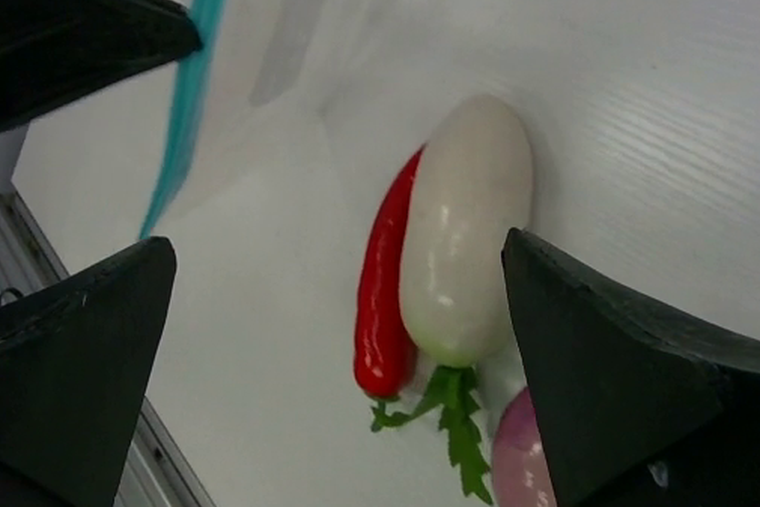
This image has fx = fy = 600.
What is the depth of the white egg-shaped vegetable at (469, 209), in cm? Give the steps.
Physical span: about 12.7 cm
Edges: (444, 365), (488, 96)
Span in the image = sqrt((488 - 444)^2 + (365 - 96)^2) = 273 px
Distance from the camera = focal length * physical span / span in the image = 600 * 12.7 / 273 = 27.9 cm
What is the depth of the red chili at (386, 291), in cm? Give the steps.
Physical span: about 10.7 cm
Edges: (384, 396), (389, 189)
Span in the image = sqrt((389 - 384)^2 + (396 - 189)^2) = 207 px
Distance from the camera = focal length * physical span / span in the image = 600 * 10.7 / 207 = 31.0 cm
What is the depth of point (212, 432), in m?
0.417
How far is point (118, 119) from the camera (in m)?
0.556
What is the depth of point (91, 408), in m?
0.103
